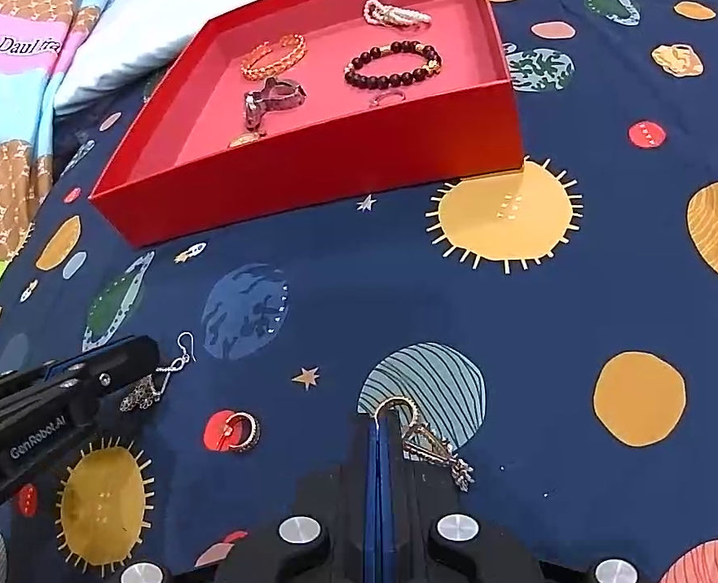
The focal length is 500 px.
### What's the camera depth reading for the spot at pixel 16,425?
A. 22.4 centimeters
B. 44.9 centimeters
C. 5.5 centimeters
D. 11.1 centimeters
D

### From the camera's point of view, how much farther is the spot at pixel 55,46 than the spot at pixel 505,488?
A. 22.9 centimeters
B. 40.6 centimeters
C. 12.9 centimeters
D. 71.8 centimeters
B

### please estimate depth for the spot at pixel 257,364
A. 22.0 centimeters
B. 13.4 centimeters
A

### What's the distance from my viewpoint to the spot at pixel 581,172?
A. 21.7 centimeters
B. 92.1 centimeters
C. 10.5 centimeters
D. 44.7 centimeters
A

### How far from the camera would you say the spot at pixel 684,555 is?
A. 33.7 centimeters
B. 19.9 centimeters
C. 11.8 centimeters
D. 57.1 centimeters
C

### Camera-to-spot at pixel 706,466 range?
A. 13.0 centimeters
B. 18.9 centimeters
A

